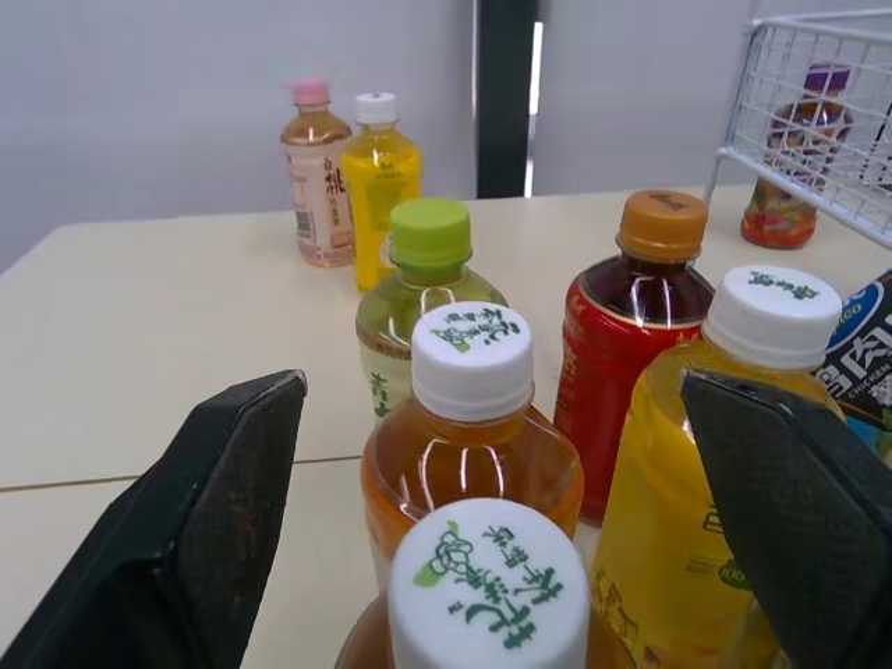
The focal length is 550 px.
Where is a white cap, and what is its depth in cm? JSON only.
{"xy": [488, 591], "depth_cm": 6.7}
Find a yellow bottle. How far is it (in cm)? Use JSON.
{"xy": [382, 163], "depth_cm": 39.0}
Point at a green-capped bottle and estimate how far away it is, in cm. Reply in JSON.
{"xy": [432, 278], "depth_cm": 20.1}
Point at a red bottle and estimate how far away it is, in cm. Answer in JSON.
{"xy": [636, 305], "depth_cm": 20.4}
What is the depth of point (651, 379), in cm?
16.7
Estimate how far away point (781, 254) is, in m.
0.514
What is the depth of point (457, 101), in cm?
74.0
